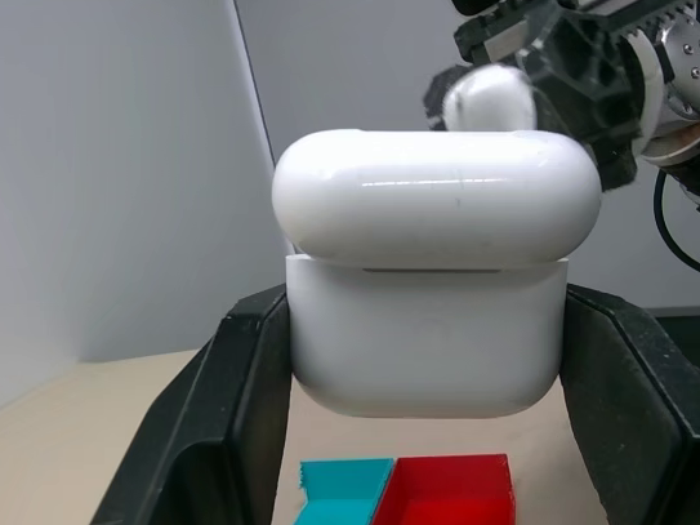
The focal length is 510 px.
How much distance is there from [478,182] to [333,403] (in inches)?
1.84

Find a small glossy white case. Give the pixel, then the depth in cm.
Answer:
(429, 284), 8.3 cm

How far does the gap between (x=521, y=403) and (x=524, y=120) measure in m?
0.050

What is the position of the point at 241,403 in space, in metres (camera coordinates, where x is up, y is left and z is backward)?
(-0.018, 0.014, -0.065)

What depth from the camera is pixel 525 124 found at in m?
0.091

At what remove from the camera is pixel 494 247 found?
0.073m

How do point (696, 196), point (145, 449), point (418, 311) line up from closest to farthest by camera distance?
point (145, 449) < point (418, 311) < point (696, 196)

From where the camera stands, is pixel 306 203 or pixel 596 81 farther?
pixel 596 81

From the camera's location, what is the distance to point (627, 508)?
6.6cm

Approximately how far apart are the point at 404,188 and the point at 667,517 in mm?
54

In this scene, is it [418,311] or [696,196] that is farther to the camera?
[696,196]

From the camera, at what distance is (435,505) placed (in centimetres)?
31.7

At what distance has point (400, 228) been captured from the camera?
2.85 inches

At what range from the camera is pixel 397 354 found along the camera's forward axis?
0.086 m

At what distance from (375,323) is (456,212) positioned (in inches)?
0.98

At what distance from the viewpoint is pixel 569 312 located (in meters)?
0.088

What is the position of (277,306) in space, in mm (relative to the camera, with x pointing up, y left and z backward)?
(-7, 12, -87)

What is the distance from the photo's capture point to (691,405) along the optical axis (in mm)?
58
